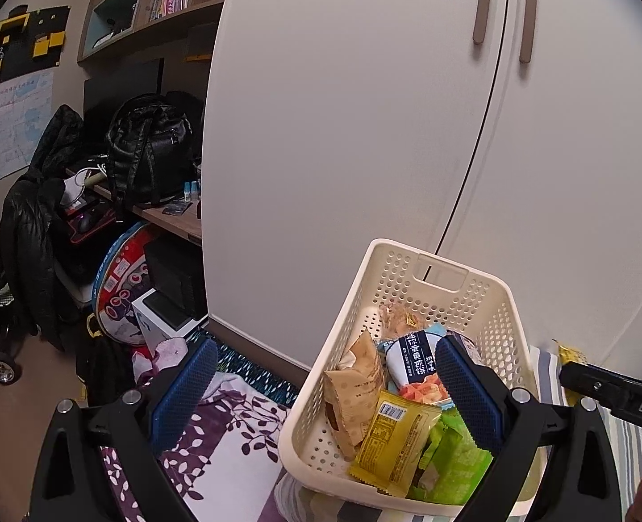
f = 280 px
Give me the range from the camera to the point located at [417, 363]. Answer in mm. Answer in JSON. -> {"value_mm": 221}
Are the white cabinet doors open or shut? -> The white cabinet doors are shut.
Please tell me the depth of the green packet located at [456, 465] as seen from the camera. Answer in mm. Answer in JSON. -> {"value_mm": 125}
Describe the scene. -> A cream plastic basket holding several packets sits on patterned fabric in front of a large white cabinet. To the left is a cluttered desk area with a black backpack, a dark puffy jacket and shelves above. Two black gripper arms with blue pads reach in from the bottom of the view.
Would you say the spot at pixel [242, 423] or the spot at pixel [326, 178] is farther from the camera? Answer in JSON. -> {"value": "spot at pixel [242, 423]"}
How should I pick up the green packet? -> Pinch it gently by an edge and lift it slowly, so the soft packaging isn't crushed or torn.
